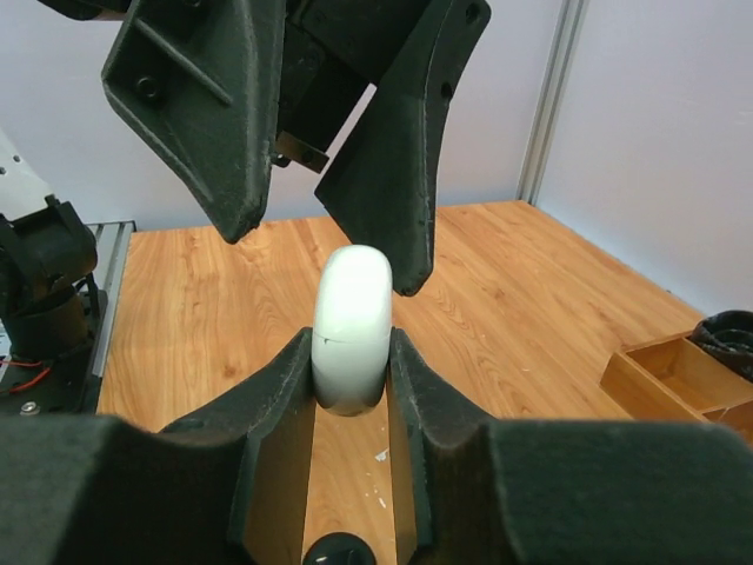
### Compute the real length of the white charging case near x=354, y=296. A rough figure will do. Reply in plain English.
The longest visible dimension of the white charging case near x=354, y=296 is 46 millimeters.

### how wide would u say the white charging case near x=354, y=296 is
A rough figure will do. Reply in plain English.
From the image, the width of the white charging case near x=354, y=296 is estimated at 20 millimeters.

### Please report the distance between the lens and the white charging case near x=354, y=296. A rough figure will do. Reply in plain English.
The camera sees the white charging case near x=354, y=296 at a depth of 116 millimeters.

